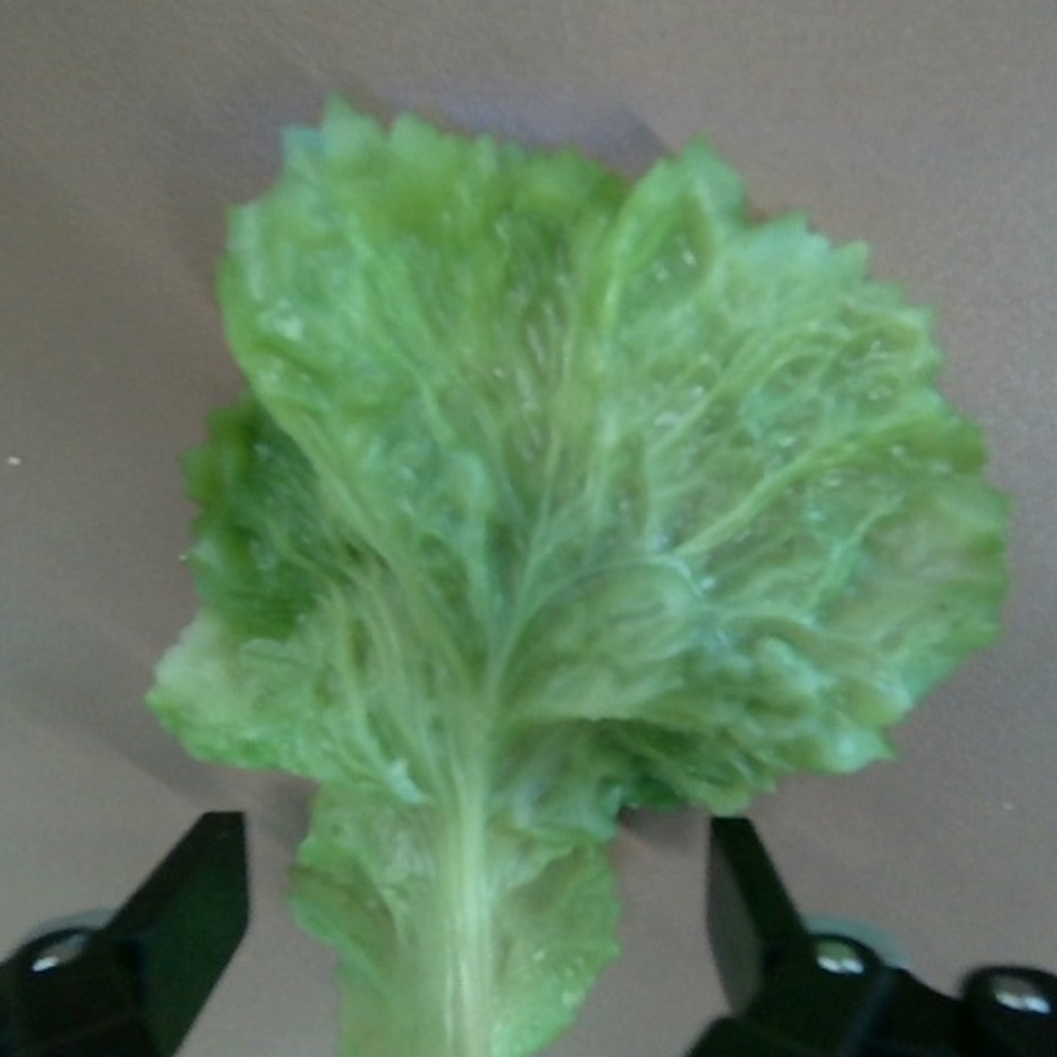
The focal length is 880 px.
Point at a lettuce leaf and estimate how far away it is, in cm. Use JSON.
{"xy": [599, 511], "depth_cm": 11.5}
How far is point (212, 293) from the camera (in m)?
0.13
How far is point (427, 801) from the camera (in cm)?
13.2
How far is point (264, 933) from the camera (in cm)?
17.8
